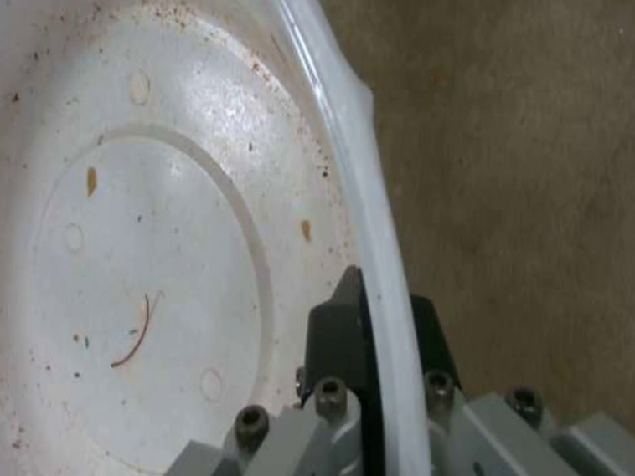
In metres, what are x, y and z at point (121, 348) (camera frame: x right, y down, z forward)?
(-0.088, 0.038, 0.186)

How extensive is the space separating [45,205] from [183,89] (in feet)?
0.257

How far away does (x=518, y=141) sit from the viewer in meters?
0.639

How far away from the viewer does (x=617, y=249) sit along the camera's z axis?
587 mm

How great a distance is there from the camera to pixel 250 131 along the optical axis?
6.65 inches

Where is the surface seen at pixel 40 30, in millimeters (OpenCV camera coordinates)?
(-114, -64, 174)

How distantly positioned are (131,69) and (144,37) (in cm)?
1.2

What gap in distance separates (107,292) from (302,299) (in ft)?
0.293

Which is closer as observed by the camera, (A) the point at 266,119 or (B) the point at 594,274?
(A) the point at 266,119

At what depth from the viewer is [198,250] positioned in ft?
0.584

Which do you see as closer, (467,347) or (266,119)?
(266,119)

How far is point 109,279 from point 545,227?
25.10 inches

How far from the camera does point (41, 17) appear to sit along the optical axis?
0.564 feet

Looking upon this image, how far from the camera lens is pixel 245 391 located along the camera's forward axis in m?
0.176

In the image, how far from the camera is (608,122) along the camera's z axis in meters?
0.583

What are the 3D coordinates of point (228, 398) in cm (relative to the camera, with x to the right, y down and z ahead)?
(-3.8, 5.3, 17.8)

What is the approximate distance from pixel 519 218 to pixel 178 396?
2.018 ft

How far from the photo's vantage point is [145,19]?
0.564 ft

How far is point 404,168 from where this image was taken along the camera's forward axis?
71.7 cm

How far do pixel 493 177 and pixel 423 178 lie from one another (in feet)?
0.373
